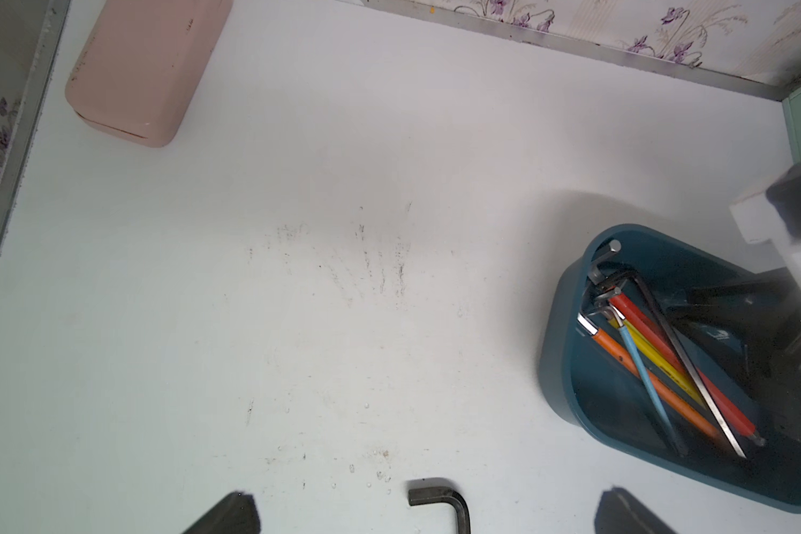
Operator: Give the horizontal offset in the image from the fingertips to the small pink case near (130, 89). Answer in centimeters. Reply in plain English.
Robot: 23.0 cm left or so.
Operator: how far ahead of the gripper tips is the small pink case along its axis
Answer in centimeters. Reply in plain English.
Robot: Still 25.5 cm.
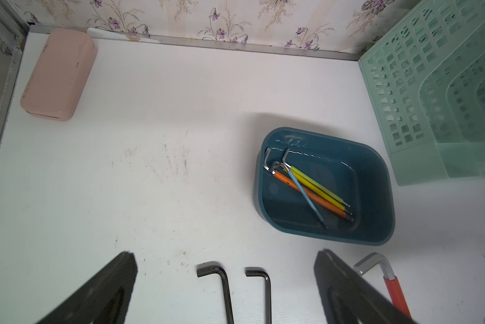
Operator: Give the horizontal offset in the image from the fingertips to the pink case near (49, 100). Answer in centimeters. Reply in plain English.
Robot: 29.6 cm left or so.
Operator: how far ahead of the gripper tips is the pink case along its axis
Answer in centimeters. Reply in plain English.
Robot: Still 25.9 cm.
